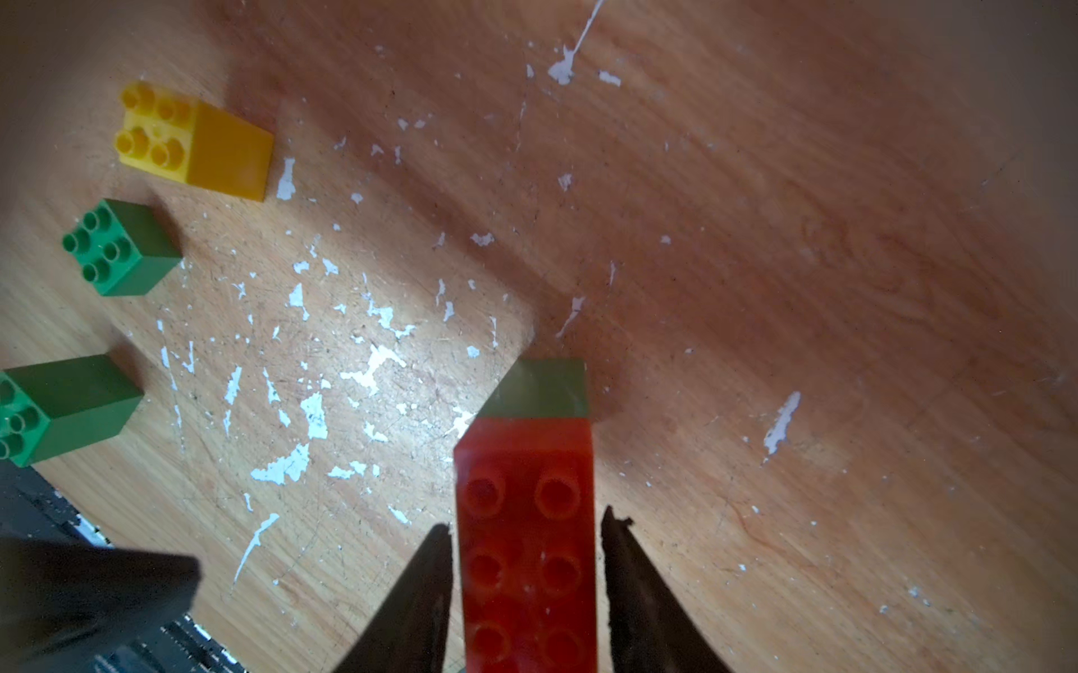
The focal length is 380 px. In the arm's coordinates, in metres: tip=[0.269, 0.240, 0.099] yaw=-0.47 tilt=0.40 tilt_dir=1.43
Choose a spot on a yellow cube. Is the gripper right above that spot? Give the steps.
Yellow cube: at (181, 138)
Where the gripper would land: (531, 545)
Error right in the image: about -0.148 m
Error up in the image: about 0.117 m
Image right, in the arm's axes = (cos(yaw), sin(yaw)) = (cos(-0.47), sin(-0.47)) = (0.892, -0.453)
Image up, in the arm's axes = (-sin(yaw), cos(yaw)) = (0.453, 0.892)
Move = error right * image right + error up * image up = -0.148 * (0.892, -0.453) + 0.117 * (0.453, 0.892) = (-0.079, 0.171) m
Goal = tip + move = (0.269, 0.240) + (-0.079, 0.171) = (0.190, 0.411) m
Length of the move = sqrt((-0.079)^2 + 0.171^2) = 0.188 m
Lined up (within 0.02 m)? 0.188 >= 0.02, so no
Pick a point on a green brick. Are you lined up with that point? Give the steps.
Green brick: at (125, 253)
Where the gripper would land: (531, 545)
Error right in the image: about -0.203 m
Error up in the image: about 0.077 m
Image right, in the arm's axes = (cos(yaw), sin(yaw)) = (cos(-0.47), sin(-0.47)) = (0.892, -0.453)
Image up, in the arm's axes = (-sin(yaw), cos(yaw)) = (0.453, 0.892)
Move = error right * image right + error up * image up = -0.203 * (0.892, -0.453) + 0.077 * (0.453, 0.892) = (-0.146, 0.161) m
Goal = tip + move = (0.269, 0.240) + (-0.146, 0.161) = (0.123, 0.401) m
Length of the move = sqrt((-0.146)^2 + 0.161^2) = 0.217 m
Lined up (within 0.02 m)? 0.217 >= 0.02, so no
